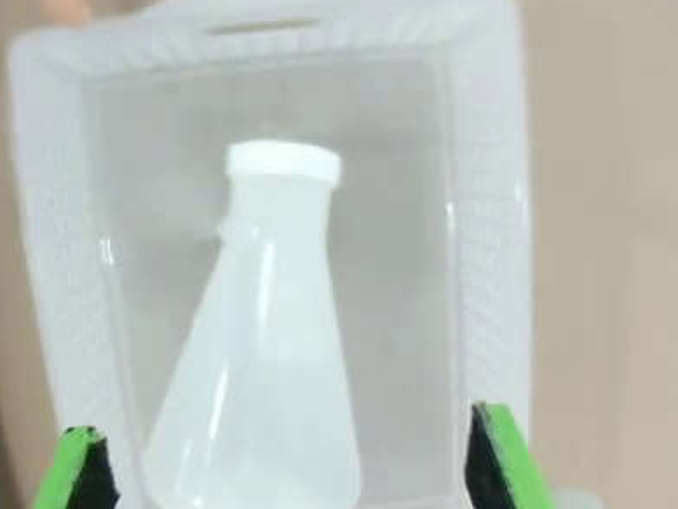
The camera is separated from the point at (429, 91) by 31.6 centimetres.
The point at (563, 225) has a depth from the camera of 33.2 centimetres.
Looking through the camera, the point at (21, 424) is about 33.3 centimetres away.
